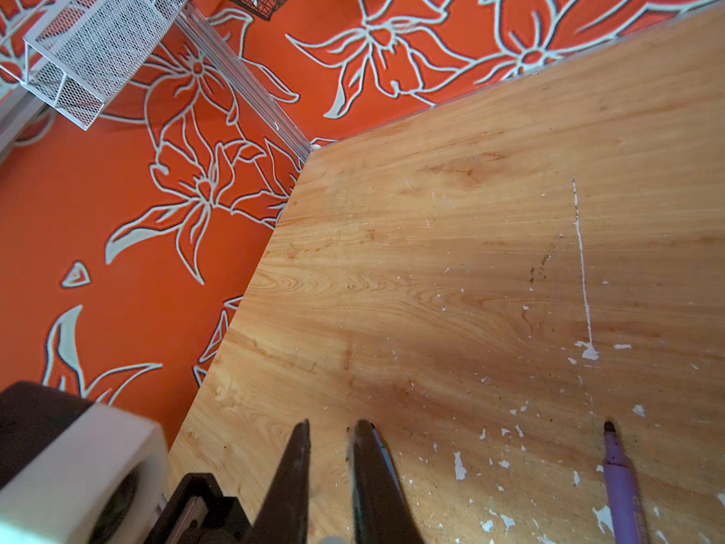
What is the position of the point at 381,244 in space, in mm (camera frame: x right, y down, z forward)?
(26, -40, 458)

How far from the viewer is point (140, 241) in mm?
509

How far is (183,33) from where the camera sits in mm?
549

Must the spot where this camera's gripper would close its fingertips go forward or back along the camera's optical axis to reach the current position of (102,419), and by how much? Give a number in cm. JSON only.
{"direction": "back", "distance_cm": 1.9}

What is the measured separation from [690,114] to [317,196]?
0.511 metres

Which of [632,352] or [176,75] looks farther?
[176,75]

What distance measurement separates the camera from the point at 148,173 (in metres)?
0.516

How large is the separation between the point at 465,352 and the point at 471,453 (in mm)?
83

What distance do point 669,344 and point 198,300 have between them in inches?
25.82

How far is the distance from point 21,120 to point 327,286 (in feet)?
1.595

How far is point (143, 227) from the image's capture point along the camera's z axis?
513 mm

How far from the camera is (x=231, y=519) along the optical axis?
148 mm

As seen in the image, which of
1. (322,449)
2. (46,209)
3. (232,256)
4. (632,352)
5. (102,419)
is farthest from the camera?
(232,256)

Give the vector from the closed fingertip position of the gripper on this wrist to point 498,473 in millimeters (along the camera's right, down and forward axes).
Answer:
(119, 105, 168)

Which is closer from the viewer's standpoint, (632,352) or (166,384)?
(632,352)

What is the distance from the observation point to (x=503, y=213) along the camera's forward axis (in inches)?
14.57

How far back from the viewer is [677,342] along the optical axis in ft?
0.803

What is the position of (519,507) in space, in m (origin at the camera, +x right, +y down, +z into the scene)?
(0.116, 0.166, 0.248)

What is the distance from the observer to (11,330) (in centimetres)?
39.0

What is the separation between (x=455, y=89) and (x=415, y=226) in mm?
266

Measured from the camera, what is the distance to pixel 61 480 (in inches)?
2.48

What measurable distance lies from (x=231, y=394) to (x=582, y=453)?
461mm

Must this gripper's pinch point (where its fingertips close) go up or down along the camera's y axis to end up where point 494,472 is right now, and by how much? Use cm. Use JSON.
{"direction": "down", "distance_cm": 10.4}

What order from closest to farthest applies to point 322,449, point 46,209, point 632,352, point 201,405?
point 632,352
point 322,449
point 46,209
point 201,405

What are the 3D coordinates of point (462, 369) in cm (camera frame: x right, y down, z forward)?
(9.7, 9.0, 31.5)

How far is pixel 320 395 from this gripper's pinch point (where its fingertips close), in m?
0.321

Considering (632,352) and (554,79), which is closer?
(632,352)
